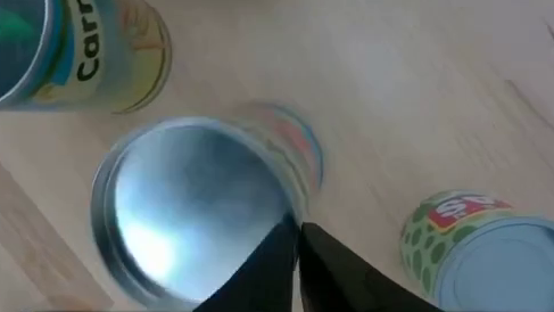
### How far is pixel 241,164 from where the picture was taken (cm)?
11.3 centimetres

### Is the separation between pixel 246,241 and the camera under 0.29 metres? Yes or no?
yes

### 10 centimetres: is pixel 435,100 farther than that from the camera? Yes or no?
yes

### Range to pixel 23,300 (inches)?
11.1 inches

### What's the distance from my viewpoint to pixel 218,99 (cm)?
23.6 centimetres

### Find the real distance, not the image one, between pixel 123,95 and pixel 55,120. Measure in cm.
11.9 centimetres

